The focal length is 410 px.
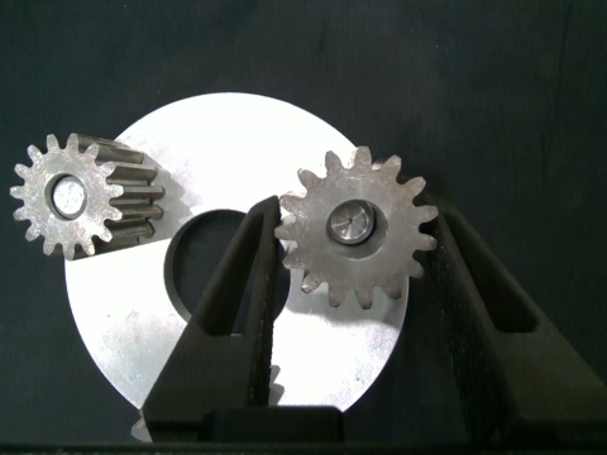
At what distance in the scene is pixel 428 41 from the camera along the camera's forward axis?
0.485ft

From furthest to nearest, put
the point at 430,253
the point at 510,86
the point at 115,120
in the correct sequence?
the point at 115,120 → the point at 510,86 → the point at 430,253

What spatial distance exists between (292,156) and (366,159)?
0.052 meters

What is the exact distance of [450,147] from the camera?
14.9 cm

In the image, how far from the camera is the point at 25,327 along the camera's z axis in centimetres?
18.2

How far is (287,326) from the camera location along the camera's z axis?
0.153 m

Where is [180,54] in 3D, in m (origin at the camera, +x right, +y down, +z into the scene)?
(-0.049, -0.068, 0.162)

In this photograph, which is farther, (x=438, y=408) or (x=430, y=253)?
(x=438, y=408)

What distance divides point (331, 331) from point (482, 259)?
7.3 cm

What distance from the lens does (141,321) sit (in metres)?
0.161

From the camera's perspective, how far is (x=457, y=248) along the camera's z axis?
97mm

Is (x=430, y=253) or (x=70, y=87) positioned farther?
(x=70, y=87)

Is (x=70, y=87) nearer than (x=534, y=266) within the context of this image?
No

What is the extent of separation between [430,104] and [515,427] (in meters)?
0.116

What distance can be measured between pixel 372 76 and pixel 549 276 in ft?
0.321

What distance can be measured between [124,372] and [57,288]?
0.049 m

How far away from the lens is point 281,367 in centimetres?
15.5

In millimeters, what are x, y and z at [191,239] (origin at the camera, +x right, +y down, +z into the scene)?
(-45, 5, 165)

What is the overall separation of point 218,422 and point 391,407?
116 mm

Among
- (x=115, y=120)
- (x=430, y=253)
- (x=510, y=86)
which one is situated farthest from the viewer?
(x=115, y=120)

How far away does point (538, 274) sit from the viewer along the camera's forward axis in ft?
0.484

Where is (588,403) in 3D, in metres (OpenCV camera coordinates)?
(0.045, 0.028, 0.064)

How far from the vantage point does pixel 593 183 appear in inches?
5.62
